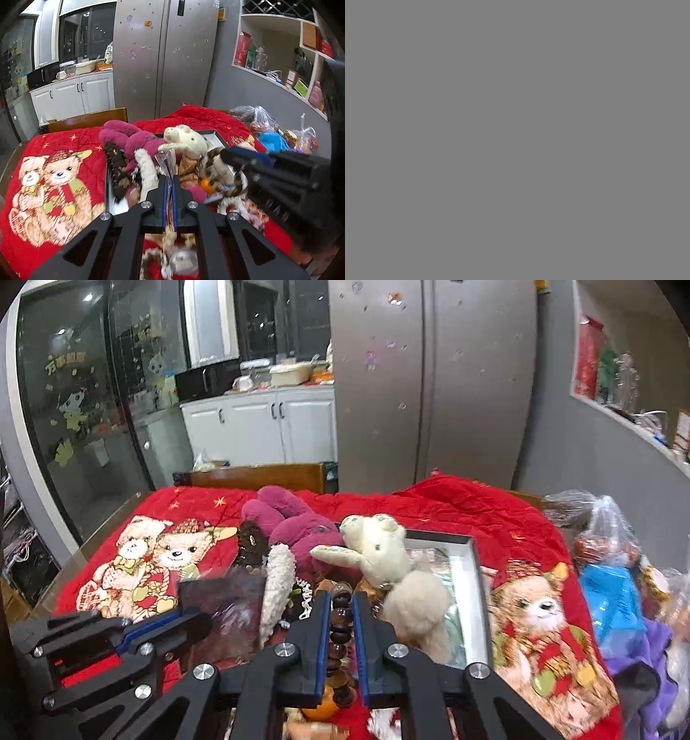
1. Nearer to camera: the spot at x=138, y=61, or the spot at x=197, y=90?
The spot at x=138, y=61.
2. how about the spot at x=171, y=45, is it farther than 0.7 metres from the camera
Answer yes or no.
Yes.
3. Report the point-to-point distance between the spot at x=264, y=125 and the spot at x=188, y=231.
About 0.602 metres.
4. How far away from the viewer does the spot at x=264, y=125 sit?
About 0.478 metres.
